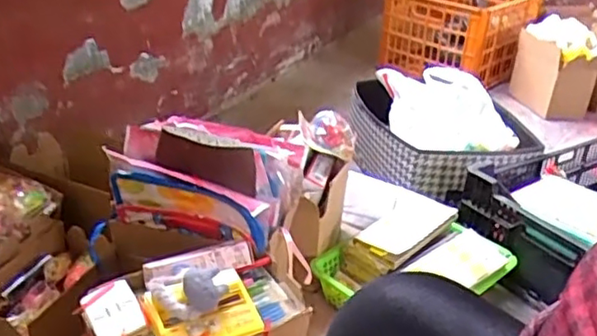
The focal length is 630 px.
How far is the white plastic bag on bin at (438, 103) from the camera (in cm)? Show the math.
Opposite edges: (376, 70), (518, 145)
Physical span ≈ 37.2 cm
Span in the image = sqrt((518 - 376)^2 + (145 - 70)^2) = 161 px
Distance = focal length * physical span / span in the image = 630 * 37.2 / 161 = 145.6 cm
